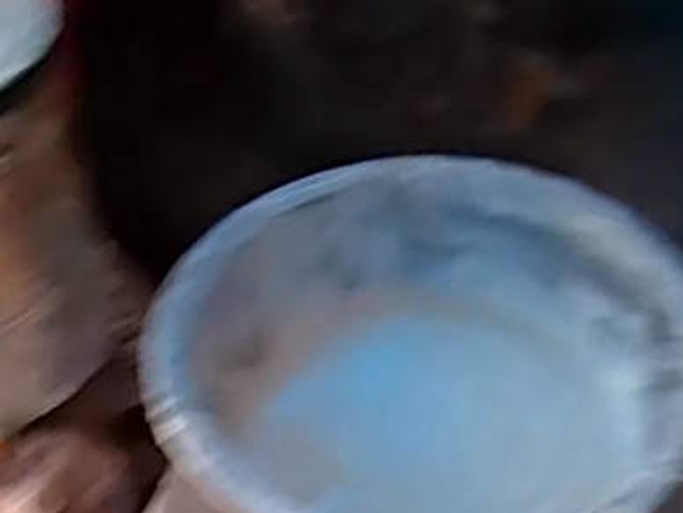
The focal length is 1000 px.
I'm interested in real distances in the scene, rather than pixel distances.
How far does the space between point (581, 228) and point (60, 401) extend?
2.082 ft

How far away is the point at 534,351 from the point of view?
109.7 cm

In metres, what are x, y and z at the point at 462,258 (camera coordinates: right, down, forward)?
(0.137, 0.003, 1.129)

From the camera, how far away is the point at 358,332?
44.86 inches

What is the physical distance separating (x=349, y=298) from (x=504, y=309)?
17.6 cm

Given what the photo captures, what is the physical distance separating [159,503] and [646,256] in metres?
0.559

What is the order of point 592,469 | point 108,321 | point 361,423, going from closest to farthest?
1. point 592,469
2. point 361,423
3. point 108,321

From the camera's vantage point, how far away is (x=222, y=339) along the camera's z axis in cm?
109.9

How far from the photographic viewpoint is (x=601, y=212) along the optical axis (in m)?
1.062

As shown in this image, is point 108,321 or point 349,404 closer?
point 349,404

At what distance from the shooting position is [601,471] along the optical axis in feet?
3.196

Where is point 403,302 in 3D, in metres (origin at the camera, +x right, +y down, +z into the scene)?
(0.072, 0.053, 1.142)

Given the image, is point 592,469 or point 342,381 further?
point 342,381

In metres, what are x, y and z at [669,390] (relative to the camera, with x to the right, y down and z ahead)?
(0.315, 0.128, 0.929)

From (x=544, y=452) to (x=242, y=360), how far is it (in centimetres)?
34.5

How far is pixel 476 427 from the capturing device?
1.084 m

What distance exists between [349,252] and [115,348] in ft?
1.150

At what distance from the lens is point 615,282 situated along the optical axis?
106.1 cm

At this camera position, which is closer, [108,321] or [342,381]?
[342,381]

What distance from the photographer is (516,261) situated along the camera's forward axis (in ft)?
3.624

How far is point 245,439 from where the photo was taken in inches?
36.87

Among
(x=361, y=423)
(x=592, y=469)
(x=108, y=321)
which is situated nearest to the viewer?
(x=592, y=469)

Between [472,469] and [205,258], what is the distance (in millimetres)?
364
